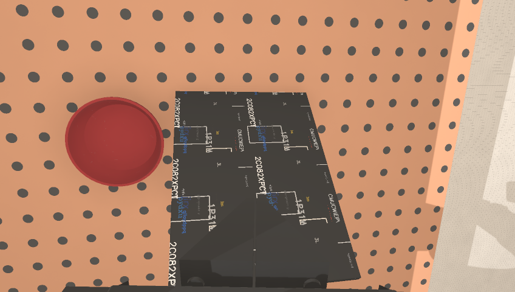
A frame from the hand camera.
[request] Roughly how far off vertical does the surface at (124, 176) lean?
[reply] 22°
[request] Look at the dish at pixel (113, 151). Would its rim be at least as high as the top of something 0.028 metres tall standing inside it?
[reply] Nope
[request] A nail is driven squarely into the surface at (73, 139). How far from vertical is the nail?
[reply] 73°
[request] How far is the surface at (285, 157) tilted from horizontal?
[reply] 51°
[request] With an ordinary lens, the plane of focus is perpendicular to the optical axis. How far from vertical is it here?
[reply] 71°
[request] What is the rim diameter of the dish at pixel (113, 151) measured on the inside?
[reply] 0.074 metres
